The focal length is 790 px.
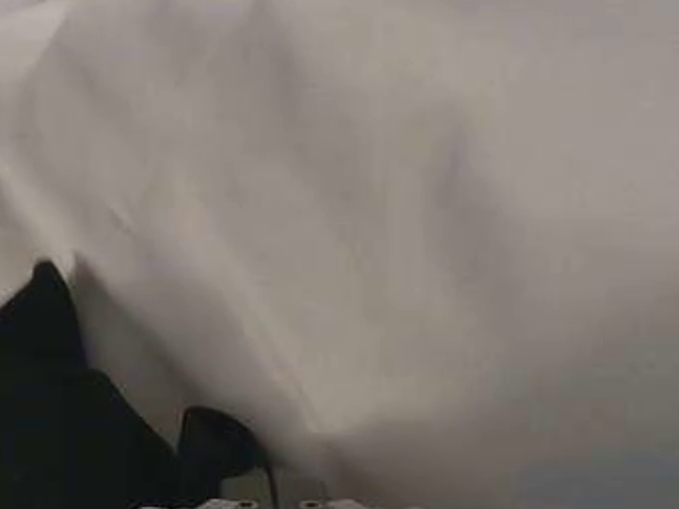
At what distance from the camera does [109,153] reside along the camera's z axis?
0.342 m

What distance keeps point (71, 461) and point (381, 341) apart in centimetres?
10.5

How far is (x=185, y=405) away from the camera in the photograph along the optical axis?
0.264m

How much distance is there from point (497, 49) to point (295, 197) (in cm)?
7.8

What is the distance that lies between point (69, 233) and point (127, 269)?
48 mm

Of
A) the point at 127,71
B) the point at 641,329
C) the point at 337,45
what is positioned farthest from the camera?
the point at 127,71

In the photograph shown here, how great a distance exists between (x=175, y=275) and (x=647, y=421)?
0.552 feet

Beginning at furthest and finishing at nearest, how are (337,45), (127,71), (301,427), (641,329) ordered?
1. (127,71)
2. (337,45)
3. (301,427)
4. (641,329)

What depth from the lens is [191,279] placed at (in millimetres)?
280

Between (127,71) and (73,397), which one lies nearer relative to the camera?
(73,397)

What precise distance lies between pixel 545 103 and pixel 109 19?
0.917ft

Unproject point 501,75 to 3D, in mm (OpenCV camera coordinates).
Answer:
(44, -50, 232)

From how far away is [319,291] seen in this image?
0.807 feet

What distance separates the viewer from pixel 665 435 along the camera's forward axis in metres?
0.175

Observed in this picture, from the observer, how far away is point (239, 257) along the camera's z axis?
0.271m

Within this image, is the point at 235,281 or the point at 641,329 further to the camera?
the point at 235,281

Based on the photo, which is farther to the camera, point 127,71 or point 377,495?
point 127,71

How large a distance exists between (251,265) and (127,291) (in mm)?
61

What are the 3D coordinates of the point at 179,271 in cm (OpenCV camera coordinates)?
(-5.9, 0.6, 28.5)

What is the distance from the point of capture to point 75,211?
0.334m

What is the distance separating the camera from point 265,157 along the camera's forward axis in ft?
0.933

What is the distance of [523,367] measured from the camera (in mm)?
199

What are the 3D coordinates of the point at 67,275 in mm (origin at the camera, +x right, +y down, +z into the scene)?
(-114, 9, 320)
